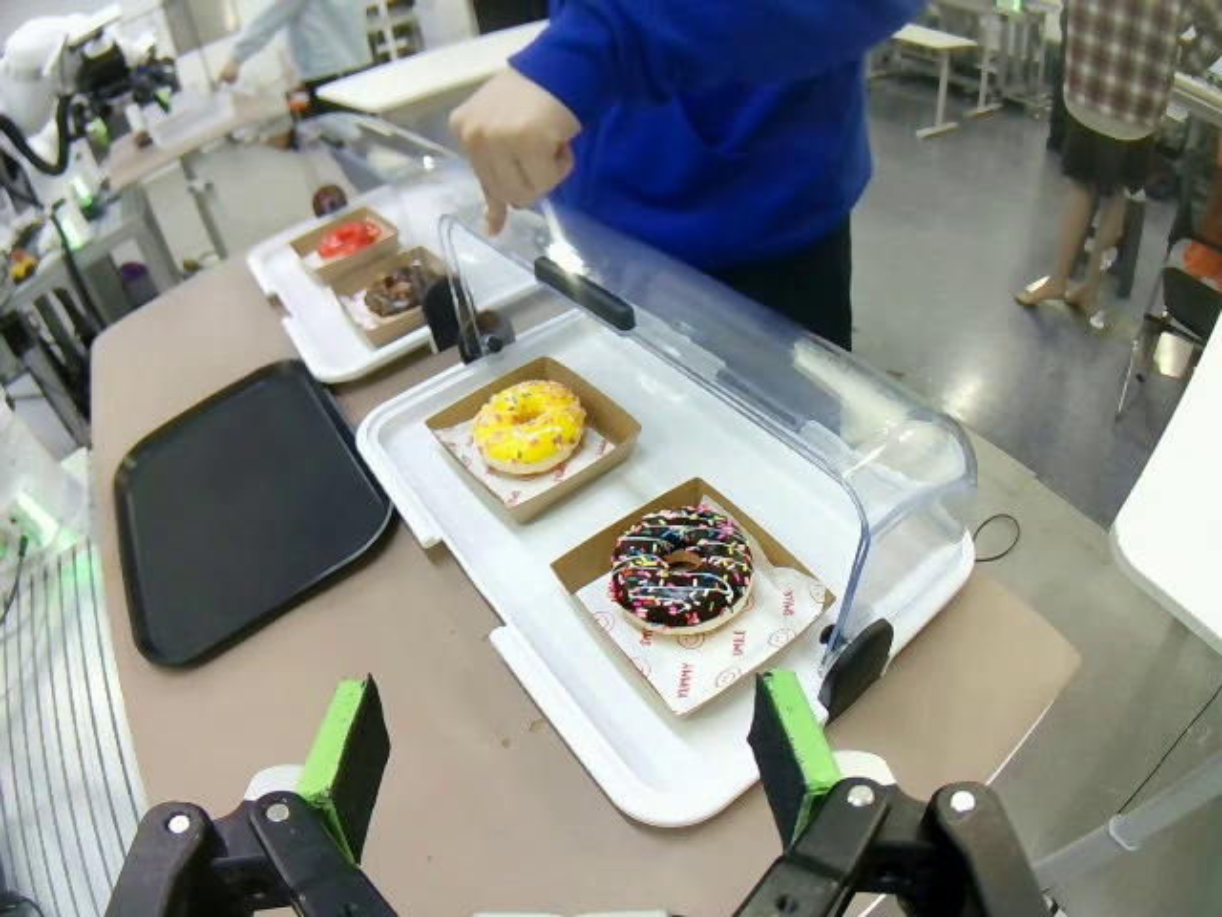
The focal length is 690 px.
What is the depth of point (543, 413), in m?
0.56
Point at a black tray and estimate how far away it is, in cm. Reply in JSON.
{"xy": [249, 501], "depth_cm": 58.1}
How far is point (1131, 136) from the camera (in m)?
1.41
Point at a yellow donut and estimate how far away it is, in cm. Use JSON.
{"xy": [531, 425], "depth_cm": 55.4}
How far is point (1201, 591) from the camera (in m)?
0.41
